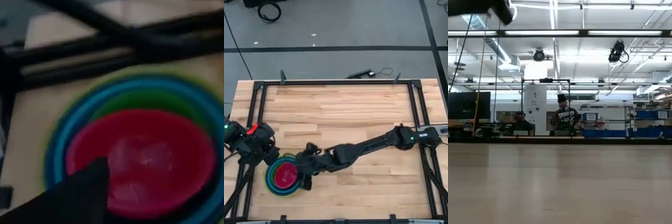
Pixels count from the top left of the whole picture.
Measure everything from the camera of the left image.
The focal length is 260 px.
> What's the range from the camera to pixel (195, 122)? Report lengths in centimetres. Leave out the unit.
22.3
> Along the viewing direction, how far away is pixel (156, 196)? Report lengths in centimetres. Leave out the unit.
19.8
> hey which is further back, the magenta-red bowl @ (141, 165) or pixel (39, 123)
pixel (39, 123)
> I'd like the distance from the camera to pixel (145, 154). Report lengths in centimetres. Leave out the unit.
22.4
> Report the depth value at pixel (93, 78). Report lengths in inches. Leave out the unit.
15.7
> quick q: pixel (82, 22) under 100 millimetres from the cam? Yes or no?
No
